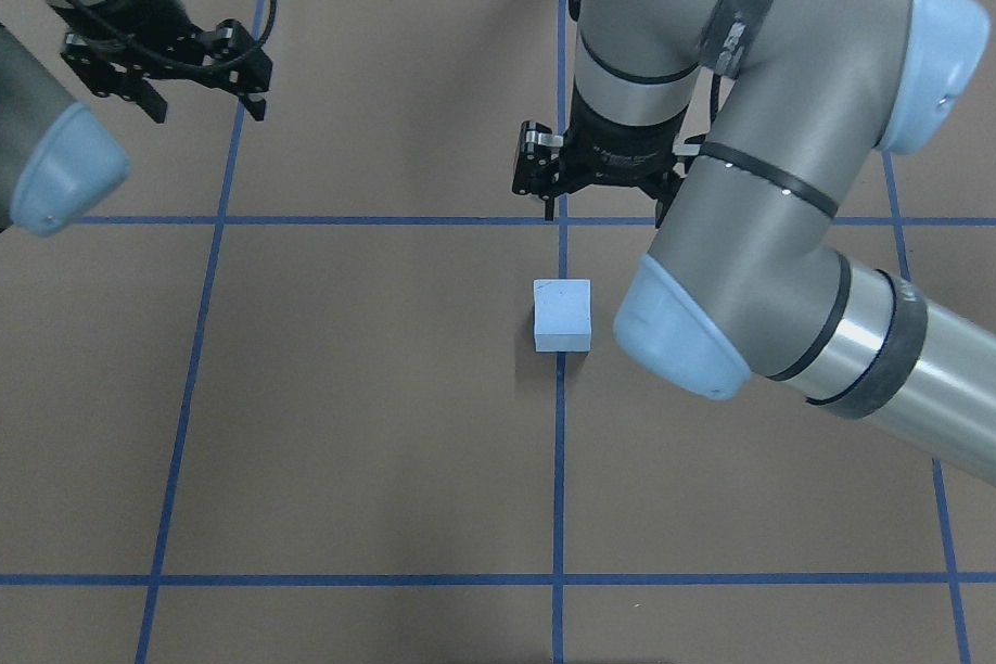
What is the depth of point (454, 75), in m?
0.973
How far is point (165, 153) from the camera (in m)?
0.928
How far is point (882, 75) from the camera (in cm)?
34.0
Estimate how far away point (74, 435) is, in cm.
79.6
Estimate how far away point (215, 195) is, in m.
0.901
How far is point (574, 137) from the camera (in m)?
0.507
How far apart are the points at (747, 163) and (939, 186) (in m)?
0.684
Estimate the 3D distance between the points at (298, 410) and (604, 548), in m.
0.357
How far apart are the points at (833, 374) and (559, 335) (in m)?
0.448
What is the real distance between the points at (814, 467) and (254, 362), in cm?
61.3
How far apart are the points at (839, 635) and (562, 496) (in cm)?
30.2
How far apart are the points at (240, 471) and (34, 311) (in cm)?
31.3
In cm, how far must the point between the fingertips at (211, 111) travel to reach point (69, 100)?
23.5
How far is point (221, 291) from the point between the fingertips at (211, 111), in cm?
24.9
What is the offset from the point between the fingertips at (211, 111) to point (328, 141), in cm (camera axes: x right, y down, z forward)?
2.2, -2.9, 25.3
